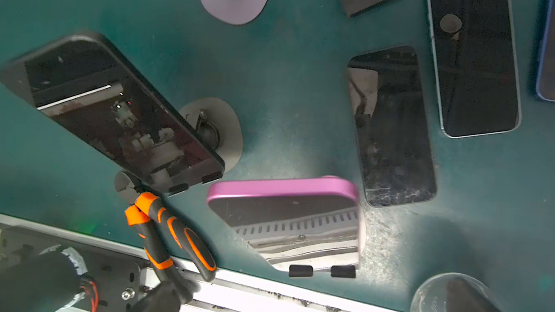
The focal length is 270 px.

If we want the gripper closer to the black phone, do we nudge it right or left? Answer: left
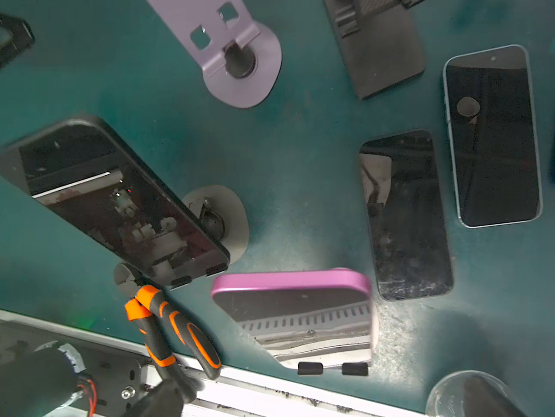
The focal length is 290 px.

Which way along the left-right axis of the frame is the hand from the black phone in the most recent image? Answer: right
